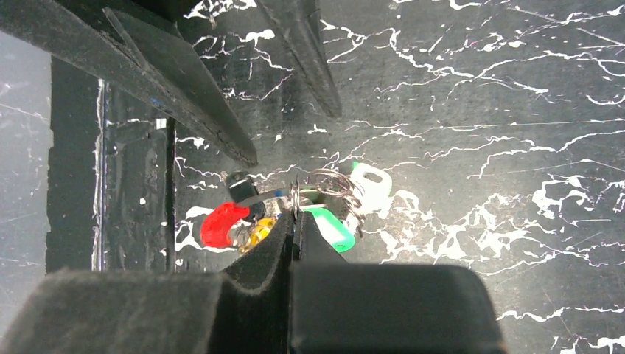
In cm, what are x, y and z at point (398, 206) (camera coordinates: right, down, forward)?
(7.2, 2.2, 26.9)

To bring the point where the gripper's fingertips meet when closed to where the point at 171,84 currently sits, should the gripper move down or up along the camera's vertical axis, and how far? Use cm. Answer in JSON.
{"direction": "up", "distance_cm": 5.1}

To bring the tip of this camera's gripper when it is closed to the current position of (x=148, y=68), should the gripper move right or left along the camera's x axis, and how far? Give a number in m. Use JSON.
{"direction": "left", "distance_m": 0.046}

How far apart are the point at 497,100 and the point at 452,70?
0.04m

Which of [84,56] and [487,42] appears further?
[487,42]

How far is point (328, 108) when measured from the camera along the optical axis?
4.94 inches

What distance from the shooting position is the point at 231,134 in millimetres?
133

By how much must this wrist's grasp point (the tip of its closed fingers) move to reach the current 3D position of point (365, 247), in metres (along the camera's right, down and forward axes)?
(0.052, 0.039, 0.120)

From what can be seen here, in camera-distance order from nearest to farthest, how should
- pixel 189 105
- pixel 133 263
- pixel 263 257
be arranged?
pixel 263 257, pixel 189 105, pixel 133 263

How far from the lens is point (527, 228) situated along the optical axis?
0.846 ft

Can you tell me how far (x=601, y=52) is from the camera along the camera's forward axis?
26.3 centimetres

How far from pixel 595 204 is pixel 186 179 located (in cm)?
34.5

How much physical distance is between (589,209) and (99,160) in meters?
0.43

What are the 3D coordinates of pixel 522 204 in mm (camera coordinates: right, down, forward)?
(171, 20, 260)

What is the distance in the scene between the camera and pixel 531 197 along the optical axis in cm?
25.9

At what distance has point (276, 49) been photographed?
0.29 meters

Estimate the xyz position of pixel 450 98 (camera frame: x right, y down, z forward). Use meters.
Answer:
(0.118, -0.070, 0.272)

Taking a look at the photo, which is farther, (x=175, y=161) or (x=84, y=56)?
(x=175, y=161)

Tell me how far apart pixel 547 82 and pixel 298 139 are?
21.5 cm

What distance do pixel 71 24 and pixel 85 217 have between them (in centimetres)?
26.3

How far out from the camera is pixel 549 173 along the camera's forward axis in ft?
0.85

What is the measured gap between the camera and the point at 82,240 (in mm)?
294

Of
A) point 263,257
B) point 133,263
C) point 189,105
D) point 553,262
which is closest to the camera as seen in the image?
point 263,257

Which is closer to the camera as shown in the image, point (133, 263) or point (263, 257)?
point (263, 257)

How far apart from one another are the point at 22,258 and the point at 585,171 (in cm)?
50.5

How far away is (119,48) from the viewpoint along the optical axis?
0.324ft

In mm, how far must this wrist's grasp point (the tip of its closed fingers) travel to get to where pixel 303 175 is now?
132
